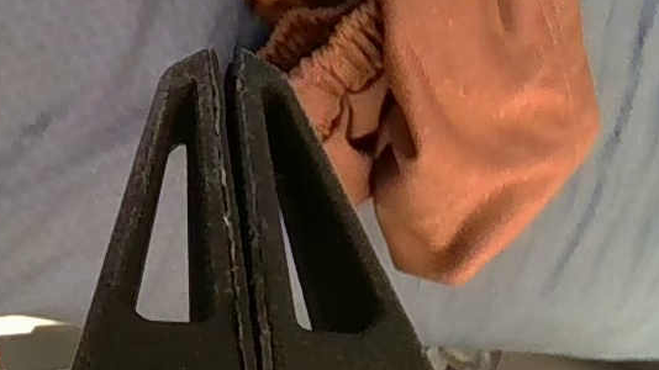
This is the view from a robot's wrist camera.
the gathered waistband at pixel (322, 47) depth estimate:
33 cm
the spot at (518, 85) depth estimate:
36 cm
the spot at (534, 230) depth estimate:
64 cm
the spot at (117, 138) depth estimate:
33 cm
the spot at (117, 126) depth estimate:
33 cm
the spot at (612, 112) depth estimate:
65 cm
